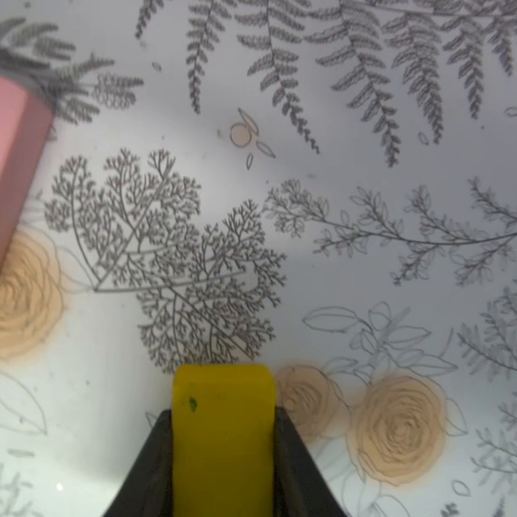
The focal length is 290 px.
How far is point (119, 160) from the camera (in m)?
0.09
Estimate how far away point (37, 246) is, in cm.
9.2
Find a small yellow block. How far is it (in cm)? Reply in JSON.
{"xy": [222, 395], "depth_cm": 7.9}
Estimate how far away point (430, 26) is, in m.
0.10
